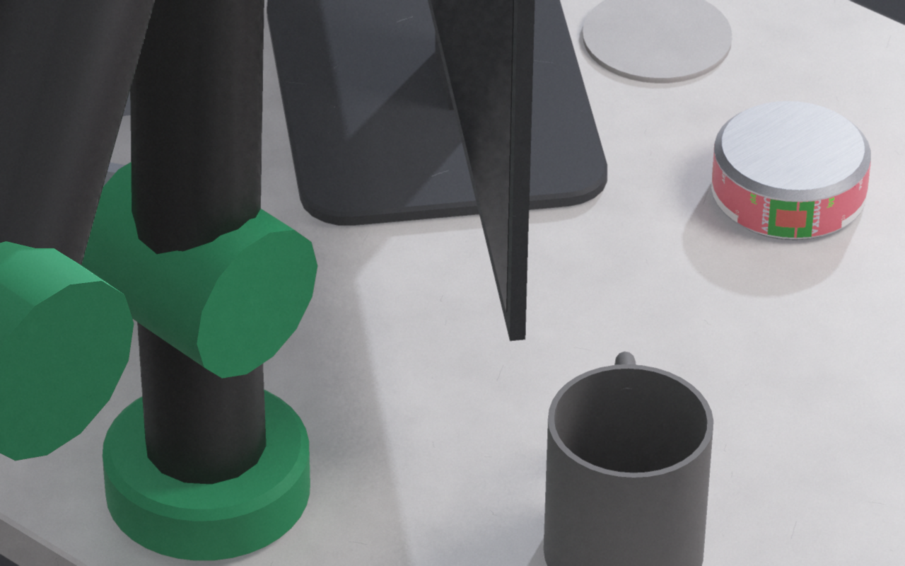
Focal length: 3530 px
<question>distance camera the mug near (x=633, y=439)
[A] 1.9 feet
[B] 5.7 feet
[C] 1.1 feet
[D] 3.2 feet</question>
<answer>[B]</answer>
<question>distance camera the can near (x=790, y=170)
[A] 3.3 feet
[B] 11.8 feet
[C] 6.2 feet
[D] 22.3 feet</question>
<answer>[C]</answer>
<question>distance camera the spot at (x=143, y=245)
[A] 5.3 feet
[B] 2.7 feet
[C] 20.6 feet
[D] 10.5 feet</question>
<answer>[A]</answer>
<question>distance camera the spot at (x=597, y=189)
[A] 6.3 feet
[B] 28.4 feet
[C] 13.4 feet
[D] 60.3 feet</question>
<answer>[A]</answer>
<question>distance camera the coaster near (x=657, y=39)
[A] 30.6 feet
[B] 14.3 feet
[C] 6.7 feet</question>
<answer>[C]</answer>
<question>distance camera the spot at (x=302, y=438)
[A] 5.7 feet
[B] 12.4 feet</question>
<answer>[A]</answer>
